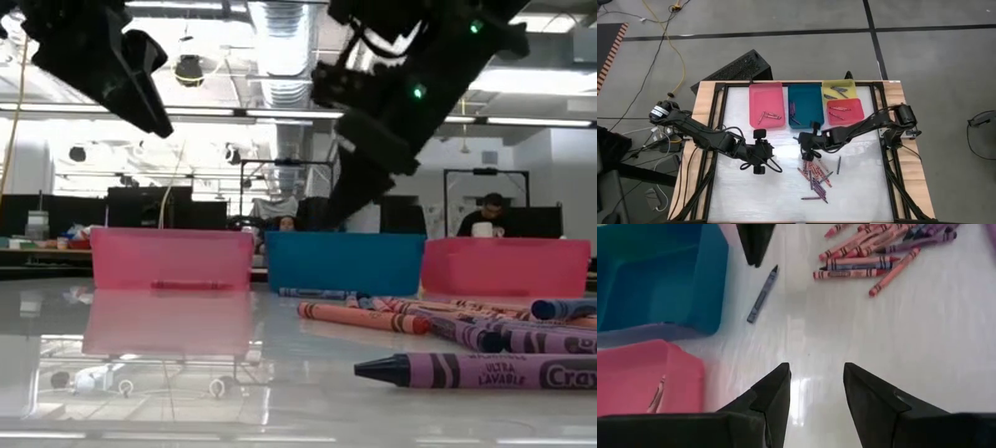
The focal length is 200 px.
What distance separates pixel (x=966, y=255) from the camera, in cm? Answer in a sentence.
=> Relative to the camera, pixel (x=966, y=255) sits at a depth of 24.1cm.
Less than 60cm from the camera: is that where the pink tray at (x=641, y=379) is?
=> Yes
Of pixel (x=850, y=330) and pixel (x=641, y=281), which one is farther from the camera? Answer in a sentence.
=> Between pixel (x=641, y=281) and pixel (x=850, y=330), the greater distance from the camera belongs to pixel (x=641, y=281).
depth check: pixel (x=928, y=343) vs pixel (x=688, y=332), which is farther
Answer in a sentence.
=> When pixel (x=928, y=343) and pixel (x=688, y=332) are compared by camera distance, the farther is pixel (x=688, y=332).
